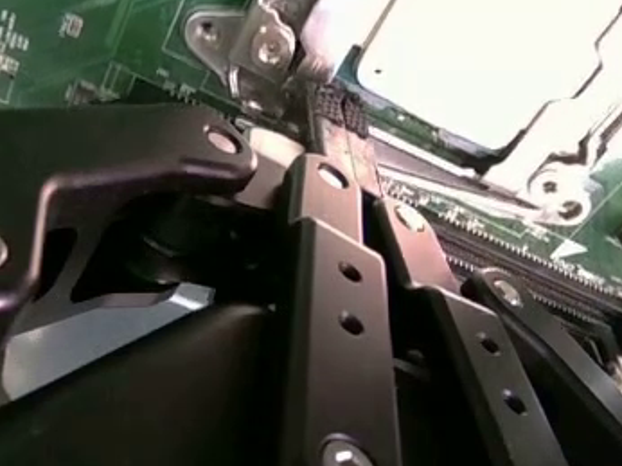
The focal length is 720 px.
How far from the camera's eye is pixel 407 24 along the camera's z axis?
13.9 centimetres

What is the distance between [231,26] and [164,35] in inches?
0.56

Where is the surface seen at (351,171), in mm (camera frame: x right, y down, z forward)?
(8, -12, 138)

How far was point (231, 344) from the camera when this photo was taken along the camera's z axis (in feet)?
0.286

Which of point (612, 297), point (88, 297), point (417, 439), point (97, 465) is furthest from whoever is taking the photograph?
point (612, 297)

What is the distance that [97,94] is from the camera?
0.155 metres

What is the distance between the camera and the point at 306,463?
0.066 metres

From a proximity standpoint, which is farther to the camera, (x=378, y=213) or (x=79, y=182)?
(x=378, y=213)

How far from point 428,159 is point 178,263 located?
0.227 feet

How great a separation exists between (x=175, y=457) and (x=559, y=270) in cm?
14.1

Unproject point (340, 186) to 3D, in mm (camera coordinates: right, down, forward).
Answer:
(5, -8, 128)

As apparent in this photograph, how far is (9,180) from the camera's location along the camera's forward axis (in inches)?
3.26

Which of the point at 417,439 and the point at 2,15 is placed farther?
the point at 2,15

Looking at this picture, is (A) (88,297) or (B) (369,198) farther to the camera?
(B) (369,198)

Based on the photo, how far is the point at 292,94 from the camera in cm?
15.1

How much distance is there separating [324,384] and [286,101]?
89 mm

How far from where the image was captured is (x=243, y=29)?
0.467 ft

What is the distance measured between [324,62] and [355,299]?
0.211ft

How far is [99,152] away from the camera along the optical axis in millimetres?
97

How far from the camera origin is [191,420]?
0.074 meters

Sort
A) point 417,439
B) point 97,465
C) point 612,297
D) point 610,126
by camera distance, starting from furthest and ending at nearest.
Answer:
1. point 612,297
2. point 610,126
3. point 417,439
4. point 97,465

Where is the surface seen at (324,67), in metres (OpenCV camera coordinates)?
(0.002, -0.033, 0.144)

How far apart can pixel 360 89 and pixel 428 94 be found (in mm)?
14
